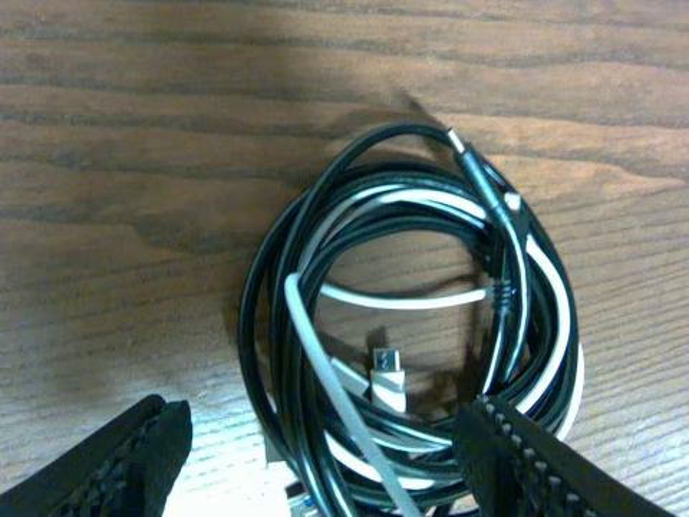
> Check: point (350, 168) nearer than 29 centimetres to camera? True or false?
True.
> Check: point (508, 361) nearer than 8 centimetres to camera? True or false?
False.
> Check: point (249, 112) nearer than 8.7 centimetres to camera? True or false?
False.
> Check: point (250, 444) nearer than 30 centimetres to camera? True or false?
True.
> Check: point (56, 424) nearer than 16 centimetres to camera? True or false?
True.
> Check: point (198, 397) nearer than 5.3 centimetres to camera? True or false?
False.
